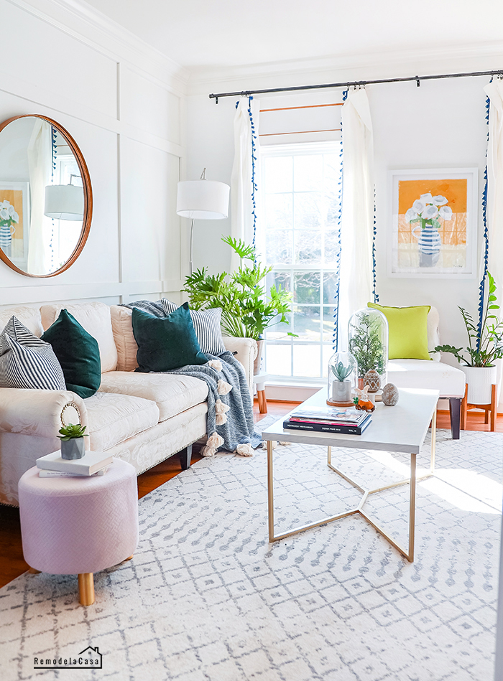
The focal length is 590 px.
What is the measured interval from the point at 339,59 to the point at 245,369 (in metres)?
2.65

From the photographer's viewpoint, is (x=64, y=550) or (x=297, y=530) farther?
(x=297, y=530)

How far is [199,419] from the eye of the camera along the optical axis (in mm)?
3480

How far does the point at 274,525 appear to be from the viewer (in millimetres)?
2574

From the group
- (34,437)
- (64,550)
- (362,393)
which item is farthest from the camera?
(362,393)

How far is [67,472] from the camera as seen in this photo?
206 cm

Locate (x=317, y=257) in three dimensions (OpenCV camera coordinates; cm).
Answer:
(58, -73, 514)

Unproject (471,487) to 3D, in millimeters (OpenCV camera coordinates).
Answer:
(1160, 776, 3090)

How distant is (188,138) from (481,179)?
255 centimetres

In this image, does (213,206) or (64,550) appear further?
(213,206)

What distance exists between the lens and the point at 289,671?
5.49ft

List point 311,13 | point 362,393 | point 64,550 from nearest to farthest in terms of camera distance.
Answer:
point 64,550 < point 362,393 < point 311,13

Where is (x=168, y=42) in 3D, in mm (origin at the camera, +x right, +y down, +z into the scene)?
(-618, -2220, 4367)

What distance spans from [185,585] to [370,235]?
11.2 ft

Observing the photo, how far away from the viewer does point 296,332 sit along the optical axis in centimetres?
525

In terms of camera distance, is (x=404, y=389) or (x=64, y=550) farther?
(x=404, y=389)

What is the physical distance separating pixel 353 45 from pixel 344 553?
377cm

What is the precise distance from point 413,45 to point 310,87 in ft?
2.77

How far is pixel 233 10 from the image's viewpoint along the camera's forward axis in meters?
3.81

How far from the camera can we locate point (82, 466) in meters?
2.02

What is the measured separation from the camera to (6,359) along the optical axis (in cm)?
257

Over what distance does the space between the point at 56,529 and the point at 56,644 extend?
0.35m

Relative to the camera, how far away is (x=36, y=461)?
2203mm
